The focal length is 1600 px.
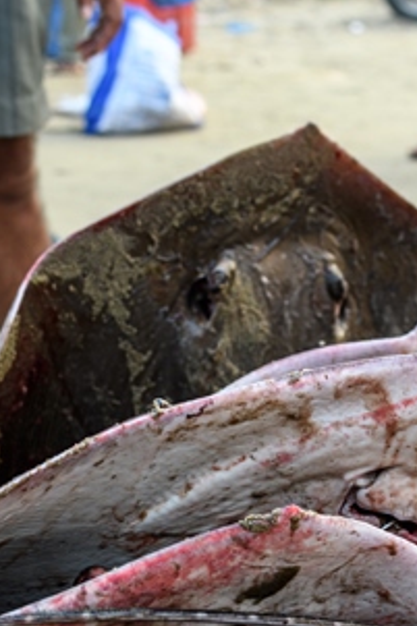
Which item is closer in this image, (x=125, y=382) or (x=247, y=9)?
(x=125, y=382)

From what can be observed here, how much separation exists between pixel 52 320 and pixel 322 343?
35 centimetres

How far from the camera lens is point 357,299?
2.14 m

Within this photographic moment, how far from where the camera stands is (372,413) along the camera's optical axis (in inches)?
53.7

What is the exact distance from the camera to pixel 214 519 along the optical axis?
1454 mm

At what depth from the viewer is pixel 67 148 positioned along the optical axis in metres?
6.97

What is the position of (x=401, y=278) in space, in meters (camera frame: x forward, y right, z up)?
(2.16, 0.26, 0.05)

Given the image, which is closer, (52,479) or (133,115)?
(52,479)

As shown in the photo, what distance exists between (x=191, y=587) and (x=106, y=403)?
32.0 inches

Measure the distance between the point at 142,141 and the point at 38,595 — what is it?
5.66 meters

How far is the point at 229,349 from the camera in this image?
2099 mm

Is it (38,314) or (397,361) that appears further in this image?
(38,314)

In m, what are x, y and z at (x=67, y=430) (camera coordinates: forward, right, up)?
(2.04, -0.18, -0.15)

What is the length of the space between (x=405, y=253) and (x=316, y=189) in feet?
0.49

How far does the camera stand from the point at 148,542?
147 centimetres

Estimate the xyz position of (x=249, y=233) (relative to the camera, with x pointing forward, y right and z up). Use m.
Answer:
(2.14, 0.06, 0.11)

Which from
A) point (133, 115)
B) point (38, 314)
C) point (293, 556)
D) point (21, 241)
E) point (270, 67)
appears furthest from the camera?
point (270, 67)

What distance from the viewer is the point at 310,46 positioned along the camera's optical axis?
34.7 feet

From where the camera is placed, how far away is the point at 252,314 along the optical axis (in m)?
2.12

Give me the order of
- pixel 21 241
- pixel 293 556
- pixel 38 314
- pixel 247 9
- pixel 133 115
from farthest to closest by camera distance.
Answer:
pixel 247 9
pixel 133 115
pixel 21 241
pixel 38 314
pixel 293 556

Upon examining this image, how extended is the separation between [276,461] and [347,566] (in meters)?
0.12

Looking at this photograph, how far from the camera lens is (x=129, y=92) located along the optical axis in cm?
714

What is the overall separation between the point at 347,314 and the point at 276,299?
0.32ft
